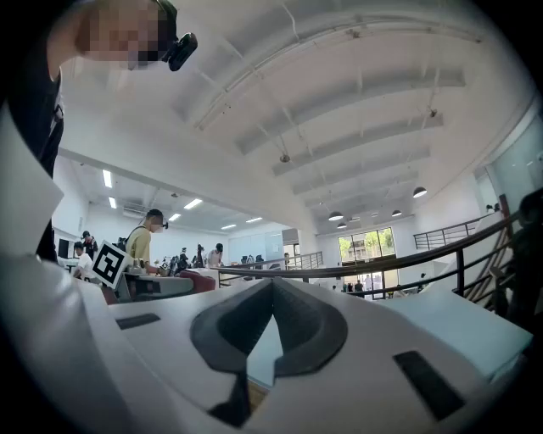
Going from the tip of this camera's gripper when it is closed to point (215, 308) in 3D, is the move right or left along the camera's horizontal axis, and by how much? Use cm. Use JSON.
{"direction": "left", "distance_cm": 2.6}

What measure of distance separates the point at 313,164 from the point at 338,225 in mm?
4089

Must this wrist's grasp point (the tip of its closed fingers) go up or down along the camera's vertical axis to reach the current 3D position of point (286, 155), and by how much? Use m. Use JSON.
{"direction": "up", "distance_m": 1.181}

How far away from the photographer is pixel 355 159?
356.1 cm

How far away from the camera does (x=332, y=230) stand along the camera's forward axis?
6691 millimetres

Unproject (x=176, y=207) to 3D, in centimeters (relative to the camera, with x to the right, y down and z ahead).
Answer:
(-407.4, -25.0, 455.5)

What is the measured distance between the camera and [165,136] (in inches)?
57.90

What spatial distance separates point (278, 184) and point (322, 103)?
9.121 feet

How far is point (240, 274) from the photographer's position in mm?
1513

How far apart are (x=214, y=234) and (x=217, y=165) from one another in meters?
4.642

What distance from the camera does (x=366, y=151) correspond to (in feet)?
10.406

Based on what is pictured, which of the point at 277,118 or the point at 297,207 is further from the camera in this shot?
the point at 297,207

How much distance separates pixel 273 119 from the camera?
91.10 inches

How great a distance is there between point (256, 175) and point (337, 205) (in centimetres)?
459.9

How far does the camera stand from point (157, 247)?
3831 mm

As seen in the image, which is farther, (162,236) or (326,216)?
(326,216)

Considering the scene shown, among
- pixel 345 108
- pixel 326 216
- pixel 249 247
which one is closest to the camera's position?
pixel 345 108

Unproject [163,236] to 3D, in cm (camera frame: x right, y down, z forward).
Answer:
(-443.8, 95.3, 414.0)

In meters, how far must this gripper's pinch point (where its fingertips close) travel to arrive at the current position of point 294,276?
1.199

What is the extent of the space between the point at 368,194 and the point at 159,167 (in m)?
6.991

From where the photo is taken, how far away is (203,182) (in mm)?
2005

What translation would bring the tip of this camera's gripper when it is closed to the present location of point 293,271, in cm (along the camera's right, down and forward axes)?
(19.5, 51.8, 106.4)

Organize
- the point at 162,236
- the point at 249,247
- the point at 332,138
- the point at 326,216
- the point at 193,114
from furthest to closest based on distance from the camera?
the point at 326,216 → the point at 249,247 → the point at 162,236 → the point at 332,138 → the point at 193,114

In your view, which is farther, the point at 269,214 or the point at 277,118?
the point at 269,214

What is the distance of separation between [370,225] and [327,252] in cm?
265.9

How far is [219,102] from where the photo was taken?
5.345 ft

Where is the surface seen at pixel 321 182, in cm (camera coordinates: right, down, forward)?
(184.0, -117.2, 463.4)
